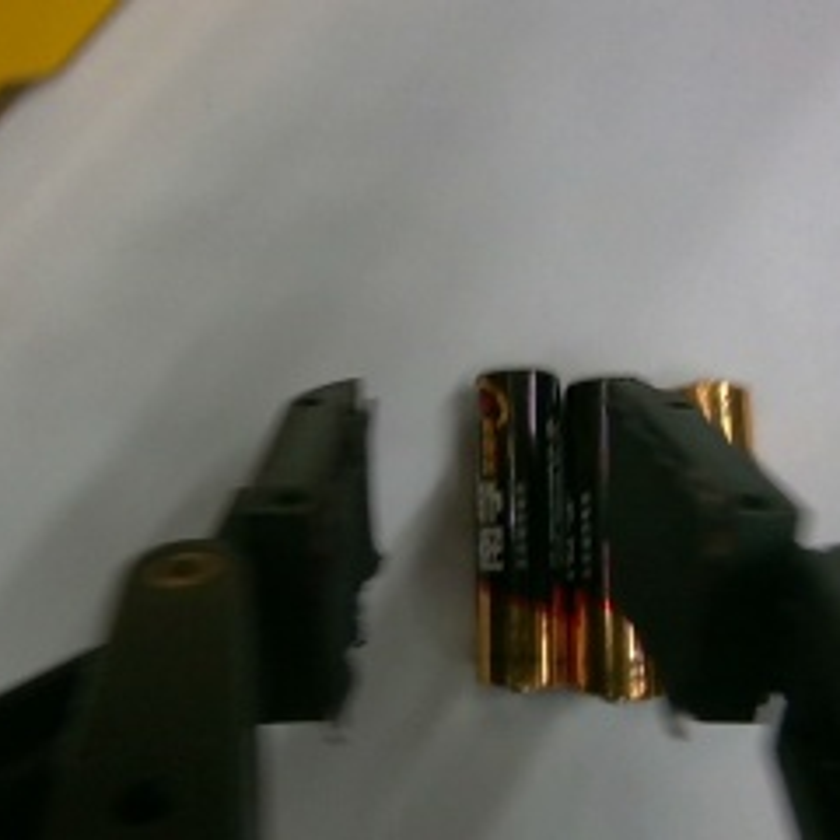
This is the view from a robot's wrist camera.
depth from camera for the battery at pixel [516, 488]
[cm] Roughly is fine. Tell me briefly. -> Estimated at 11 cm.
